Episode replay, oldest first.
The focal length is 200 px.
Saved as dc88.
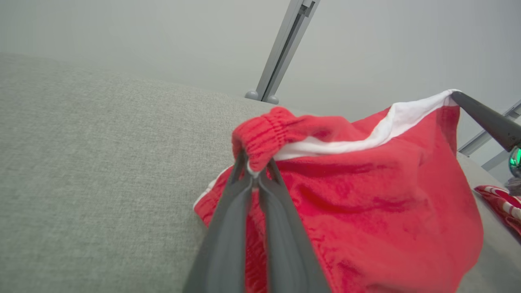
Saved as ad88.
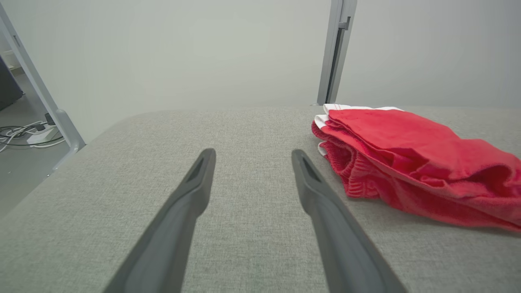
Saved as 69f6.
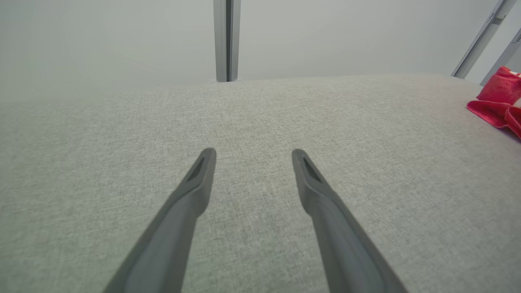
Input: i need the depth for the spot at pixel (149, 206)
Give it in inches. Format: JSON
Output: {"value_in": 4.9}
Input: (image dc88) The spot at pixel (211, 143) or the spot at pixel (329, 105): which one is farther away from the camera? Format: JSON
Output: {"value": "spot at pixel (329, 105)"}
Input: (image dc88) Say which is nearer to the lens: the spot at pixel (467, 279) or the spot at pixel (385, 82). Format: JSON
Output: {"value": "spot at pixel (467, 279)"}
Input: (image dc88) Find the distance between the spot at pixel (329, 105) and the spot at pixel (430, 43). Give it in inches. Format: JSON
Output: {"value_in": 13.2}
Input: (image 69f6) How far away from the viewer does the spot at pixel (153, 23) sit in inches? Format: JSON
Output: {"value_in": 17.6}
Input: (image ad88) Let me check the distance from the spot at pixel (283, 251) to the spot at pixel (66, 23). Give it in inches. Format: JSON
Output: {"value_in": 34.5}
